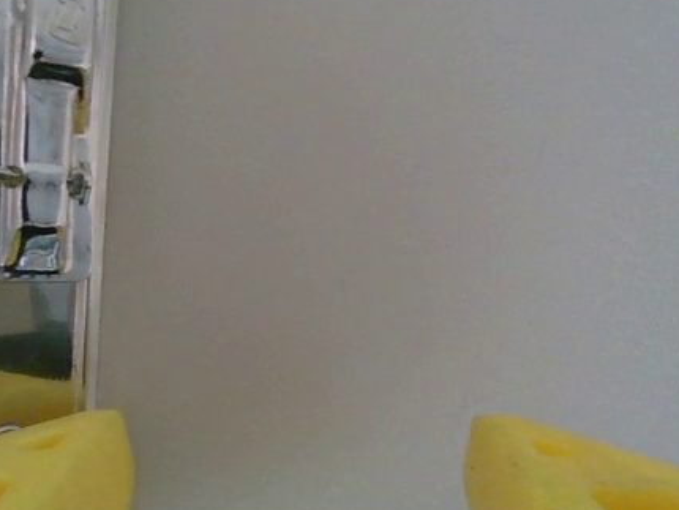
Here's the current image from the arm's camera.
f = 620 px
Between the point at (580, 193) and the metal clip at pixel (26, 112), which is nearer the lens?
The metal clip at pixel (26, 112).
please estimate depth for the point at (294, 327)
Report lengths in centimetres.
10.2 cm.
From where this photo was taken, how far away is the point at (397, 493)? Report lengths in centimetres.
11.3 cm.
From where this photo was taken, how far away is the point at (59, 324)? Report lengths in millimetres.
85 mm.
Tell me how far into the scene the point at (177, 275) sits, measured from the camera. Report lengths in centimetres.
9.3 cm.
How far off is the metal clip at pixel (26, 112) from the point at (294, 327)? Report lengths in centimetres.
5.2 cm.
